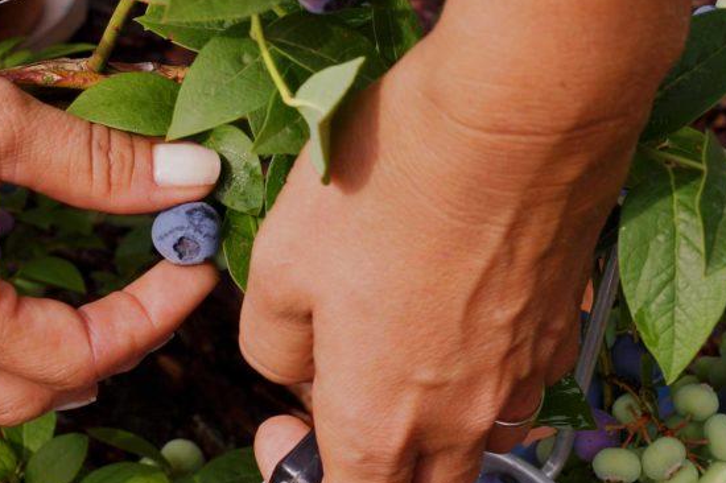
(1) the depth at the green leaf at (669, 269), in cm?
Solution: 46.9 cm
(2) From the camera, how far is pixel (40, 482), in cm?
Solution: 64.0 cm
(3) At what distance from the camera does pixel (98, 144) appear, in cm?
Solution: 50.8 cm
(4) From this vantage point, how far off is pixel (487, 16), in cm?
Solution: 40.1 cm
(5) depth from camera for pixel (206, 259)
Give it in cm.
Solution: 53.1 cm
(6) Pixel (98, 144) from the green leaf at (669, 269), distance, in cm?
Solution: 15.7 cm
